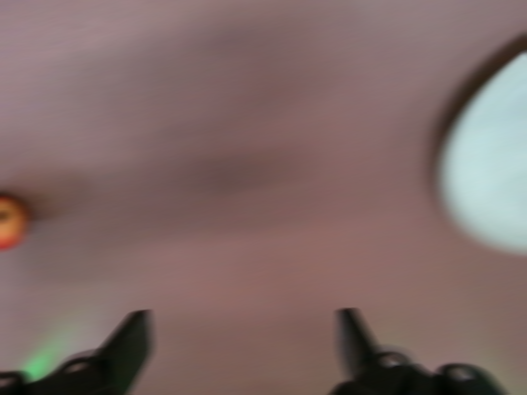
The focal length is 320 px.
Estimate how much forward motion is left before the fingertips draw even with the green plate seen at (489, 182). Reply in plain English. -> Something like 15.1 centimeters.
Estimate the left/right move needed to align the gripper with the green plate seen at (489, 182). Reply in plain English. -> That's 23.2 centimeters to the right.
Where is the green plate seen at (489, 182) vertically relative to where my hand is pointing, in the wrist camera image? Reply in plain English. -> Estimate: 5.9 centimeters up.
